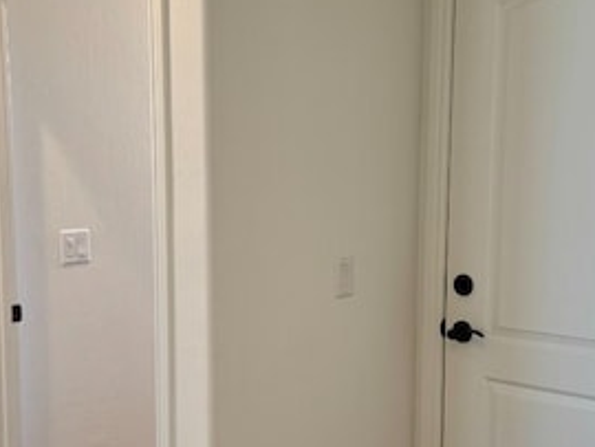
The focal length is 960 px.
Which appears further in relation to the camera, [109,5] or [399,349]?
[109,5]

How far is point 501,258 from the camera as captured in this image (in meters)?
2.83

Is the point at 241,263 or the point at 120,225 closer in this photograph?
the point at 241,263

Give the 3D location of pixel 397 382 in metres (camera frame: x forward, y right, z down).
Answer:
(2.94, 0.31, 0.49)

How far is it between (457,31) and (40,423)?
77.8 inches

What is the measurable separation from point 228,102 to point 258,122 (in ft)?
0.39

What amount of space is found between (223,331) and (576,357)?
39.9 inches

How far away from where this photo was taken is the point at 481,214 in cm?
285

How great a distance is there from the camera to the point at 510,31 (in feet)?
9.12

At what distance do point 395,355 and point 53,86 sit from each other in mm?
1557

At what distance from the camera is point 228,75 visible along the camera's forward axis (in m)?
2.36

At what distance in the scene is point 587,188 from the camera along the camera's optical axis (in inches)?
104

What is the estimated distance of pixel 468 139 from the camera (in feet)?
9.42

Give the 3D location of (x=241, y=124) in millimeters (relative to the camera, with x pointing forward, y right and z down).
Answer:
(2402, -140, -244)

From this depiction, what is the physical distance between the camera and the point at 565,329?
2.70 m

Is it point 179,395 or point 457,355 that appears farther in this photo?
point 457,355

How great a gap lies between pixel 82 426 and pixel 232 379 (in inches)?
53.3

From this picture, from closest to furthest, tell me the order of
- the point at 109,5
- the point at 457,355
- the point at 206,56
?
the point at 206,56 < the point at 457,355 < the point at 109,5

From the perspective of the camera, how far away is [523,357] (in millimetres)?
2786

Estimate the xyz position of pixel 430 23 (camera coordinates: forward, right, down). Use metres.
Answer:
(2.91, 0.40, -0.59)

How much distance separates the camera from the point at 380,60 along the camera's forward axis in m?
2.81

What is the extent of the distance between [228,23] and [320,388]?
1029 mm

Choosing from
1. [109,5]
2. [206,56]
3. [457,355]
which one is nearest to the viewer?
[206,56]
